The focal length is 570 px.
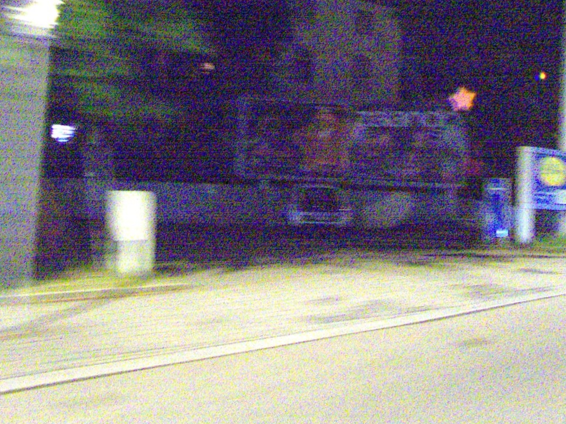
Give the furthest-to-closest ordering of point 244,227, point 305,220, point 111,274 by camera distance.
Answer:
point 244,227 > point 305,220 > point 111,274

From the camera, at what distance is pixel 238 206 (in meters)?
20.7

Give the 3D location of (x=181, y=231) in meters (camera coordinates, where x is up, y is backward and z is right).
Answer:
(-0.52, -15.41, -2.78)

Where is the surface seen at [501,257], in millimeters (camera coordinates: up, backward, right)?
(-787, -11170, 3970)

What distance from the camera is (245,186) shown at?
20.8 m

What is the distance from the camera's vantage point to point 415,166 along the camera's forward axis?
20.2 m

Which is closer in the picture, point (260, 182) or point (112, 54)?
point (112, 54)

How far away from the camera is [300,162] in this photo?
20297 mm

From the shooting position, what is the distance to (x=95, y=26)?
17.6 ft

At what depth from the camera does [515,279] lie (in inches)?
350

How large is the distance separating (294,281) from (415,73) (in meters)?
57.9

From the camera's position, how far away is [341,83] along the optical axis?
2819cm

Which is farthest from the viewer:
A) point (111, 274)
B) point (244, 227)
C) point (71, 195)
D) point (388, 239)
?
point (71, 195)

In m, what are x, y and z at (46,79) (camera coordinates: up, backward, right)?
(1.94, -8.22, -3.60)

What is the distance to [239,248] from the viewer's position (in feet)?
39.4

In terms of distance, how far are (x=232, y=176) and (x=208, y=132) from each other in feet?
7.05

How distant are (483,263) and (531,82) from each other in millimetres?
8410

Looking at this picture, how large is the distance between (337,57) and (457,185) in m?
9.80

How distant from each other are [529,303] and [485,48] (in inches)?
455

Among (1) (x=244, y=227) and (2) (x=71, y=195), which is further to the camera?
(2) (x=71, y=195)

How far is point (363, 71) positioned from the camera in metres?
28.9

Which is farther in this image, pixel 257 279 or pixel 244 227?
pixel 244 227

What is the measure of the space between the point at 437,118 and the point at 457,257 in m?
10.1
